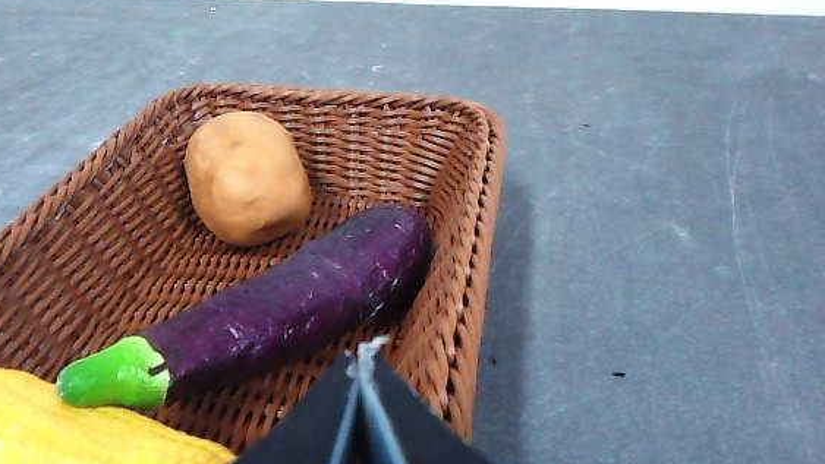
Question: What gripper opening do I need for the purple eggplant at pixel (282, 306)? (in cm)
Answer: 3.3 centimeters

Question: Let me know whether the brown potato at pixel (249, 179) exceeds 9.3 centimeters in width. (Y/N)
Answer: N

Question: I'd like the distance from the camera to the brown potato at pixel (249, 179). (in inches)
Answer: 11.8 inches

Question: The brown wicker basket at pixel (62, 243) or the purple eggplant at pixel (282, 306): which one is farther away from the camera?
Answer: The brown wicker basket

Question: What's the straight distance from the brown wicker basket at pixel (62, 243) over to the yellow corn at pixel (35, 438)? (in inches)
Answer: 4.4 inches

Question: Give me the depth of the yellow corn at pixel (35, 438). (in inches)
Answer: 7.5 inches

